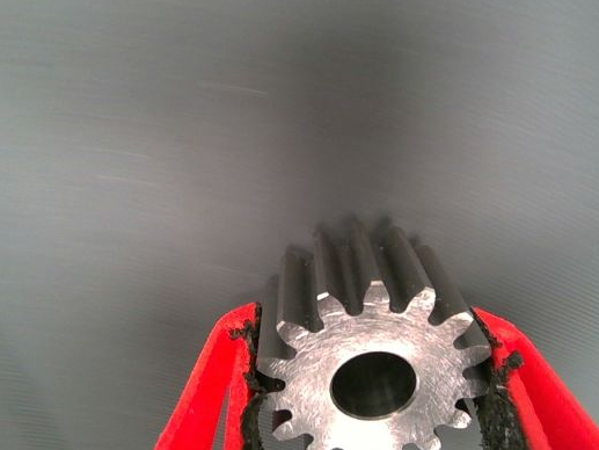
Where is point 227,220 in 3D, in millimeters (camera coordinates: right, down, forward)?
(-15, -1, 97)

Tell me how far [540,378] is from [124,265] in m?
0.084

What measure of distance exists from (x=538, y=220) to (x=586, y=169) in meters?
0.015

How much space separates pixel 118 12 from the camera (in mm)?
81

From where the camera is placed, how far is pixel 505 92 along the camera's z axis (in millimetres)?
90

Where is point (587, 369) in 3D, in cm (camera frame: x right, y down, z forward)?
(8.2, 4.1, 12.5)

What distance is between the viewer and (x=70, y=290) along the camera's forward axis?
102 mm

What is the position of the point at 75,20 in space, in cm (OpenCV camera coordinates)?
(-4.0, -3.7, 8.1)

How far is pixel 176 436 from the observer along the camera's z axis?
6.4cm

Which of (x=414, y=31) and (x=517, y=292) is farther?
(x=517, y=292)

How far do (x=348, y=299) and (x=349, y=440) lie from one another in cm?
2.7

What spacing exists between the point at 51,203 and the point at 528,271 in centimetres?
10.9

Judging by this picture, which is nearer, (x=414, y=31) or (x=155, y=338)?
(x=414, y=31)

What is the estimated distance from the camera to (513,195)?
0.327ft

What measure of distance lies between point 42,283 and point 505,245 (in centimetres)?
10.6

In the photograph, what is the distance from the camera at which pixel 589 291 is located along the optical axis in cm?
11.3

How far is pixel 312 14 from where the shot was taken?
0.270 ft

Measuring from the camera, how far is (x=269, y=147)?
9.2 cm

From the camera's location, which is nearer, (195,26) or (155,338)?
(195,26)

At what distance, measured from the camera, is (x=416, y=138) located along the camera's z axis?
0.304ft

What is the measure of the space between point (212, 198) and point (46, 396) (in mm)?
68
